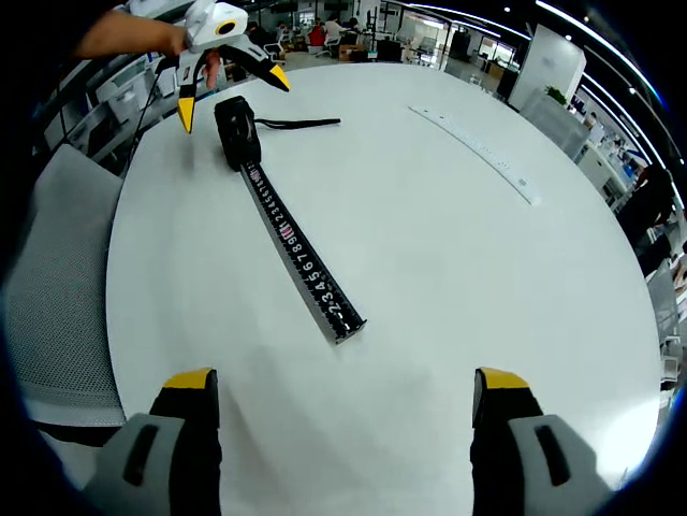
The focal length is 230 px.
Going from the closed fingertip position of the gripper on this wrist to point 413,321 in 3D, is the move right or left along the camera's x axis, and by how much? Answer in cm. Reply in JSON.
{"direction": "right", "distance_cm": 4.8}

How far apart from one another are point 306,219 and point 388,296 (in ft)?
0.338

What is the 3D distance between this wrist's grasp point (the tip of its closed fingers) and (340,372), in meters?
0.029

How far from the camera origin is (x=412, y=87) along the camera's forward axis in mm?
441

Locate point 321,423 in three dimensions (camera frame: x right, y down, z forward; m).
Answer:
(-0.018, 0.110, 0.131)

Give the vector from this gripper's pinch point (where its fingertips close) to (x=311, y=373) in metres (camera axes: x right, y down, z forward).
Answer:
(-0.029, 0.015, 0.022)

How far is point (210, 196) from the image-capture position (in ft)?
0.732

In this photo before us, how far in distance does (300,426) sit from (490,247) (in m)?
0.240

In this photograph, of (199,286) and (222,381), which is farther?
(199,286)

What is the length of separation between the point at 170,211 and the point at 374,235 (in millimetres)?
248

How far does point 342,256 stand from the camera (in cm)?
19.3

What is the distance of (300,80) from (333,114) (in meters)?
0.275

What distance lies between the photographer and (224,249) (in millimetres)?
191

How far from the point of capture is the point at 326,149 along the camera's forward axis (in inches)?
10.40

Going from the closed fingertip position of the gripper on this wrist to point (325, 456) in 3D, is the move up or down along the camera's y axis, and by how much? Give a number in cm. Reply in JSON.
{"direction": "down", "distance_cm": 7.2}

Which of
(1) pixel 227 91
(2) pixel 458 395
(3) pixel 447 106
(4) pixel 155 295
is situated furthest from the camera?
(1) pixel 227 91

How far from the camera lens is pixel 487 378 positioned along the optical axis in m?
0.074

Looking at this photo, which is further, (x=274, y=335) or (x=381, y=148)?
(x=381, y=148)

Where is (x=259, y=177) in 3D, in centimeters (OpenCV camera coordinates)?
(-9.7, -9.7, 22.5)

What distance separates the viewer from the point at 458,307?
17.5 cm

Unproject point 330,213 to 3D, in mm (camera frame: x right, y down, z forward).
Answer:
(-16, -51, 214)

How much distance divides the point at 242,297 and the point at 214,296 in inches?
1.10

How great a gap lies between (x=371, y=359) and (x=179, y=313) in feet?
0.555

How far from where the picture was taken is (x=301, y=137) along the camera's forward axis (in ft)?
0.918

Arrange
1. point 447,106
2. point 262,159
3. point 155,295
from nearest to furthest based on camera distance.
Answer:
point 155,295 → point 262,159 → point 447,106

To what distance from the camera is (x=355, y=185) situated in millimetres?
234
